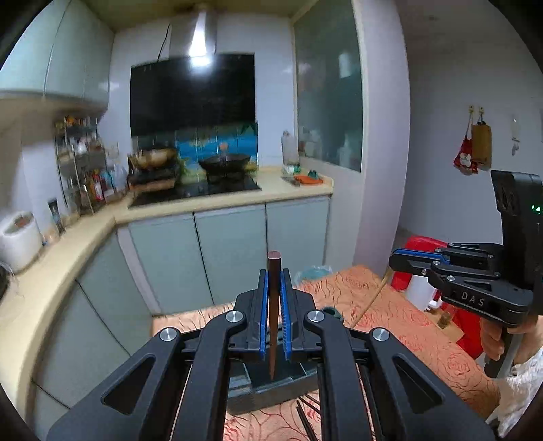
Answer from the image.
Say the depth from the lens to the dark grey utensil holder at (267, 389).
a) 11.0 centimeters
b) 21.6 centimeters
b)
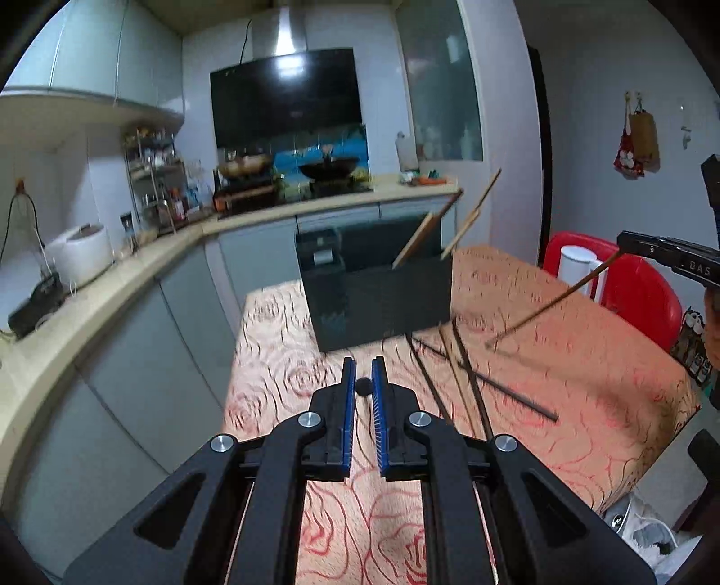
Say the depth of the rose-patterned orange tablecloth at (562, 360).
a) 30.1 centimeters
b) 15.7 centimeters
a)
